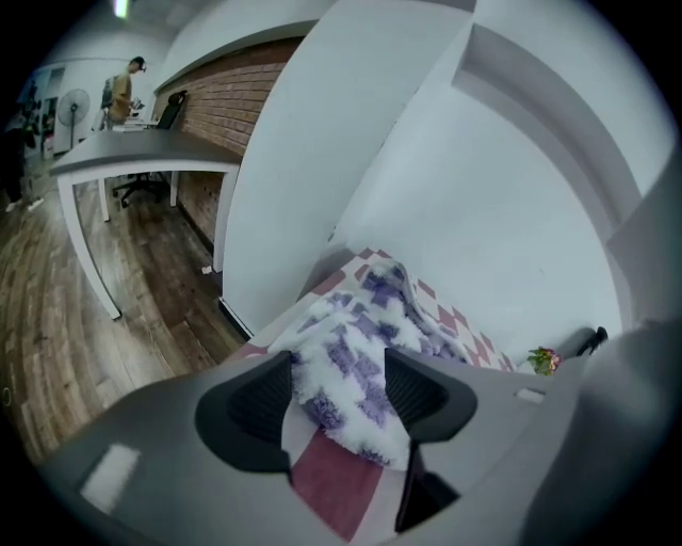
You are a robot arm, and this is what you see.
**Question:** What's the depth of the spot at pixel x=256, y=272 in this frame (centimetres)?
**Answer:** It's roughly 54.5 centimetres from the lens.

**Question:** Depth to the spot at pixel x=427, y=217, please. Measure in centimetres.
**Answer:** I'd say 43.4 centimetres.

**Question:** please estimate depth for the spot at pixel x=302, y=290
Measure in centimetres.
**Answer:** That's 47.4 centimetres.

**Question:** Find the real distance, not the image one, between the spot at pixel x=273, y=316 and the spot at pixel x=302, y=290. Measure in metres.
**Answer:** Straight line: 0.214 metres.

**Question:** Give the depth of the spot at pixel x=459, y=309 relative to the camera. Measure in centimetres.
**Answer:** Estimated at 47.2 centimetres.

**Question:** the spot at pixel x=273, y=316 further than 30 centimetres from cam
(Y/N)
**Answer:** Y

